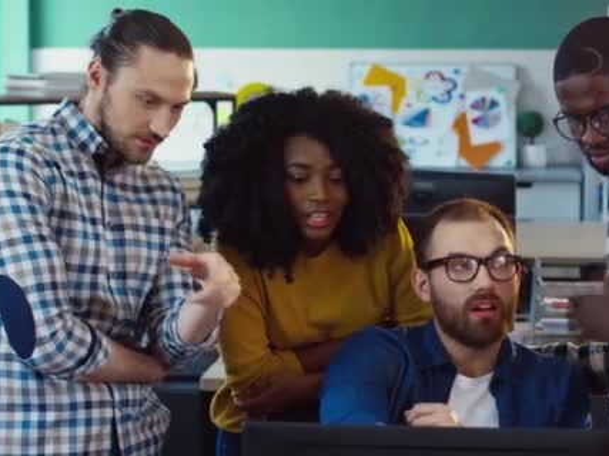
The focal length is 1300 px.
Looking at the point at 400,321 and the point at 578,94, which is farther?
the point at 400,321

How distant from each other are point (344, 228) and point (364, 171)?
12 centimetres

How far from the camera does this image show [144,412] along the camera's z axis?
2.19 metres

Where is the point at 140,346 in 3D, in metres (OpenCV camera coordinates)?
(-0.27, 0.20, 2.15)

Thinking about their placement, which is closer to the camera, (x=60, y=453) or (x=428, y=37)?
(x=60, y=453)

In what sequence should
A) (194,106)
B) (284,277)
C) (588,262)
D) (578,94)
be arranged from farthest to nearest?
(194,106), (588,262), (284,277), (578,94)

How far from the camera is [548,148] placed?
334 inches

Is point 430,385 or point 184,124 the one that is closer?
point 430,385

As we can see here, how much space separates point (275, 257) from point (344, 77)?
6.19 metres

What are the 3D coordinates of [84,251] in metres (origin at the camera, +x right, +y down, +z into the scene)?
(-0.35, 0.04, 2.07)

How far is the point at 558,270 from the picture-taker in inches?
165

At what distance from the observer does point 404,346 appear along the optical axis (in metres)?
2.23

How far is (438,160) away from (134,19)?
6.46 m

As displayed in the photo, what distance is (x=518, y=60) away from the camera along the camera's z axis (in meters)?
8.47

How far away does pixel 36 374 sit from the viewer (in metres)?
2.03

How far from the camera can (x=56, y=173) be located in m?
2.07

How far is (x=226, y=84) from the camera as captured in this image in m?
8.56

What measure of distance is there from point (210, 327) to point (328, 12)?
672 centimetres

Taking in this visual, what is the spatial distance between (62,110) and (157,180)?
0.66 ft

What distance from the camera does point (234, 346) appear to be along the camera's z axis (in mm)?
2410

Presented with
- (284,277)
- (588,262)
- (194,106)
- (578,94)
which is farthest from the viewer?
(194,106)

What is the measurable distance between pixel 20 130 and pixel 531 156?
6541 millimetres

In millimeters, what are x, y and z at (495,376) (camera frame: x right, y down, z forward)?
(326, 254, 2222)
